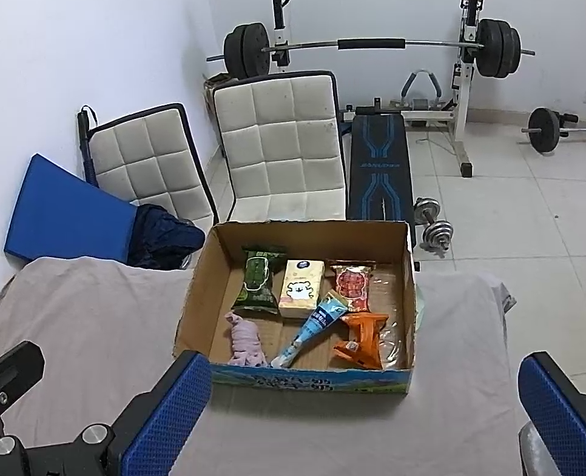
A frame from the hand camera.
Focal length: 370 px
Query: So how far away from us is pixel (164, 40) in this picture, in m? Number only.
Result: 1.499
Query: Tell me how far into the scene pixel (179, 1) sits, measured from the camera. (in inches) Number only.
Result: 60.6
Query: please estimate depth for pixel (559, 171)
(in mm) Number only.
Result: 1731
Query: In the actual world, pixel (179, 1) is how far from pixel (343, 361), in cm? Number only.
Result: 181.4
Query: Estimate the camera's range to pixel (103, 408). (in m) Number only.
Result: 0.544
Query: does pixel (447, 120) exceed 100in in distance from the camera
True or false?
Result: False.
